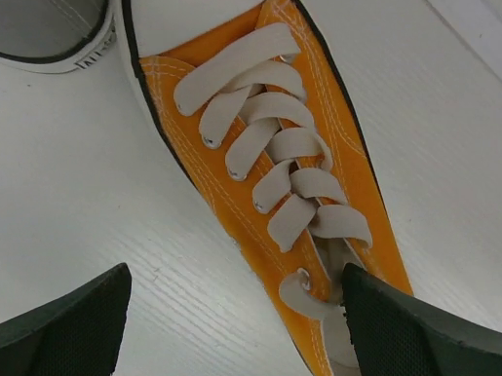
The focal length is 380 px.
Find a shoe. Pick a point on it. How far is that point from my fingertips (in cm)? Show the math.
Where the fingertips would meet: at (233, 271), depth ≈ 14.9 cm
Shoe: at (235, 80), depth ≈ 14.3 cm
Forward = object depth − fingertip depth = 14.3 − 14.9 = -0.6 cm
Right of the fingertips ≈ 0.1 cm
Down from the fingertips ≈ -7.3 cm
Distance = √(forward² + right² + down²) = √((-0.6)² + 0.1² + (-7.3)²) = 7.3 cm
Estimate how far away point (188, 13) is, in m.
0.144
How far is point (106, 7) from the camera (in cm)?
16.4
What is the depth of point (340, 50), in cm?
19.2
